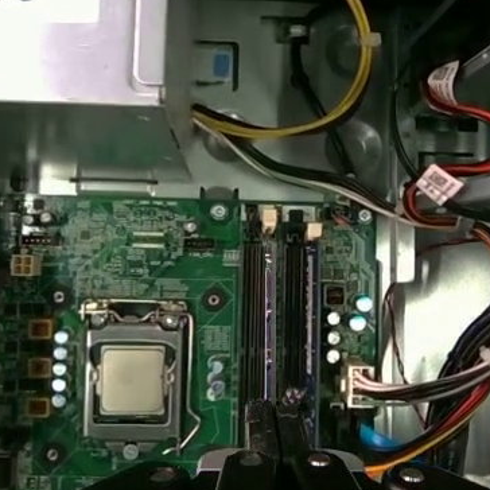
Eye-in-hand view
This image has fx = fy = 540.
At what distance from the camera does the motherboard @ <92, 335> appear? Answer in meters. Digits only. 0.253
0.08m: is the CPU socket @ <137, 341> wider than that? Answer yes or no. no
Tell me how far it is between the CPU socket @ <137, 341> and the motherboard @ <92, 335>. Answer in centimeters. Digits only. 2.2
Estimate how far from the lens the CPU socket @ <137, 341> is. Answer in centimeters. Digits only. 25.5
